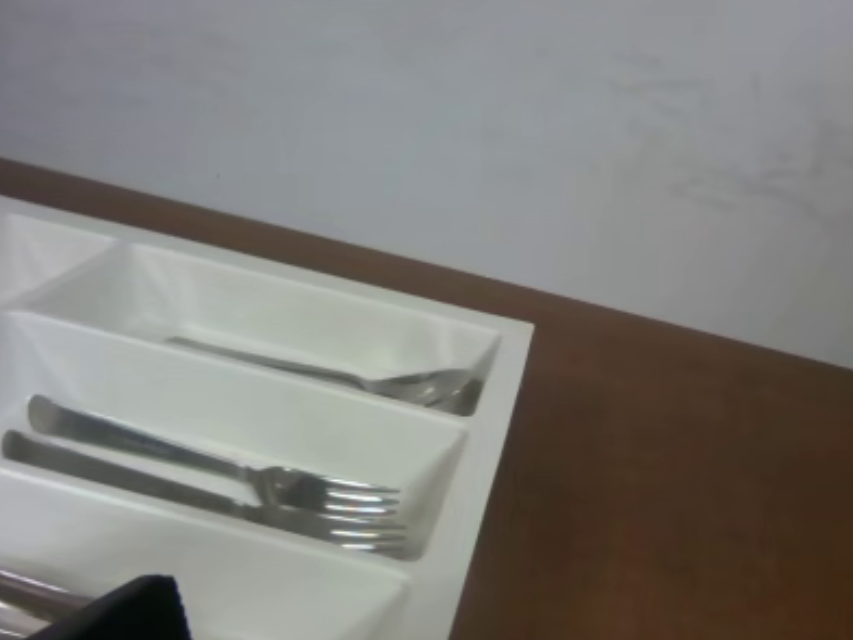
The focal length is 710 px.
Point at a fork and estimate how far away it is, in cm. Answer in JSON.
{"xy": [287, 487], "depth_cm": 33.6}
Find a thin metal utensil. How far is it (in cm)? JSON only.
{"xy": [446, 389], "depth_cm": 42.1}
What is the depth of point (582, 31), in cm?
53.3
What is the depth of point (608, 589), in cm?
33.4
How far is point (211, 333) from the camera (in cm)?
44.8
